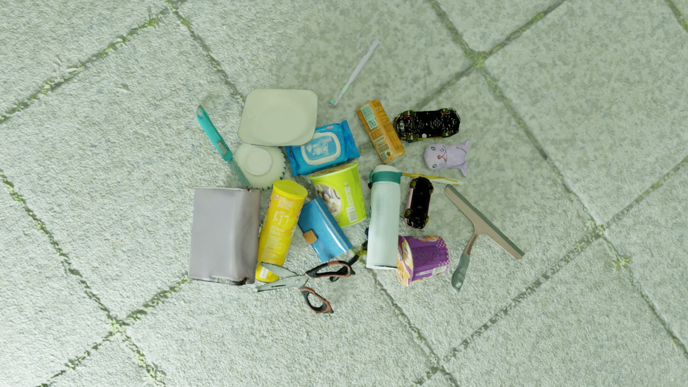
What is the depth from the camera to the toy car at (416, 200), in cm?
110.6
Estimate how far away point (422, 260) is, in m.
1.033
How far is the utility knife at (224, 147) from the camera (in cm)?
105.2
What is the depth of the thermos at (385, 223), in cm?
106.8
